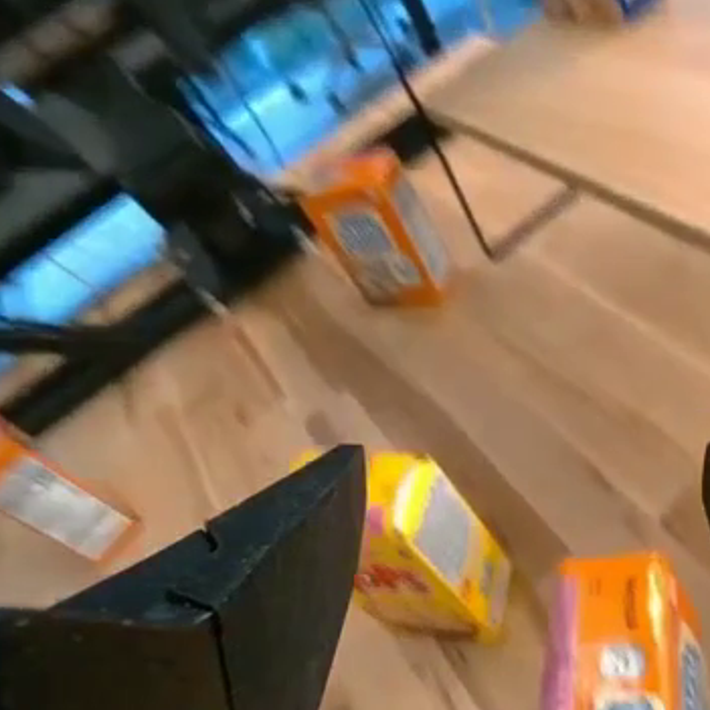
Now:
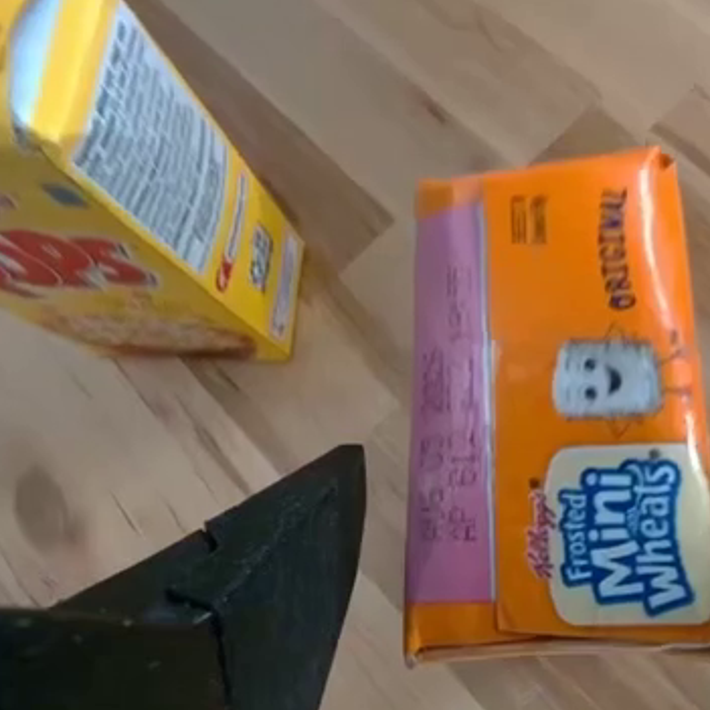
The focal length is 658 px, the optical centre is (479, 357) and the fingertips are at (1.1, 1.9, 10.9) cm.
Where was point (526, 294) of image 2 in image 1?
[593, 619]
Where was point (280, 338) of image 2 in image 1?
[494, 627]
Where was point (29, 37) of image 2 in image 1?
[402, 490]
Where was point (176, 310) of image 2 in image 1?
[437, 605]
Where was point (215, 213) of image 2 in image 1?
[465, 554]
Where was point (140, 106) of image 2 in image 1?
[439, 510]
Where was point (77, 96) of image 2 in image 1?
[417, 513]
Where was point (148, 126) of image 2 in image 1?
[441, 518]
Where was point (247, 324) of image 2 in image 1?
[476, 618]
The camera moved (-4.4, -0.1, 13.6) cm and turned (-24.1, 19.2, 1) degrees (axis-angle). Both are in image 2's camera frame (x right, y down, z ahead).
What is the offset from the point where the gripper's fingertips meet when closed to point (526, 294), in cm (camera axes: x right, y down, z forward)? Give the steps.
In image 1: (593, 619)
Lens distortion: small
Without the rotation = (593, 619) rotated by (24.1, -19.2, -1) degrees = (369, 327)
Disparity in x = 369 - 526 = -157 px
Pixels from centre = 369 - 479 = -110 px
Depth = (focal length * move right - pixels from centre * move ahead) / disparity = (658 * (-4.4) - (-110) * 13.6) / (-157) = (-2895.2 - (-1496)) / (-157) = -1399.2 / (-157) = 8.9 cm
Right of the camera = (x - centre x) * depth / focal length = (526 - 479) * 8.9 / 658 = 0.6 cm
Down from the camera = (y - centre y) * depth / focal length = (294 - 357) * 8.9 / 658 = -0.9 cm
Offset = (right, down, depth) - fingertips = (0.6, -0.9, 8.9) - (1.1, 1.9, 10.9) = (-0.5, -2.8, -2.0) cm
If I closed now, would that point be between the fingertips? no
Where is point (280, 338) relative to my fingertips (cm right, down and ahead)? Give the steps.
In image 1: (494, 627)
Lens distortion: small
Without the rotation = (494, 627) rotated by (24.1, -19.2, -1) degrees = (273, 341)
Disparity in x = 273 - 280 = -7 px, too small to triangulate
Depth by eye: about 21.2 cm
Right of the camera = (x - centre x) * depth / focal length = (280 - 479) * 21.2 / 658 = -6.4 cm
Down from the camera = (y - centre y) * depth / focal length = (338 - 357) * 21.2 / 658 = -0.6 cm
Offset = (right, down, depth) - fingertips = (-6.4, -0.6, 21.2) - (1.1, 1.9, 10.9) = (-7.5, -2.5, 10.3) cm
If I closed now, would that point be between the fingertips? no
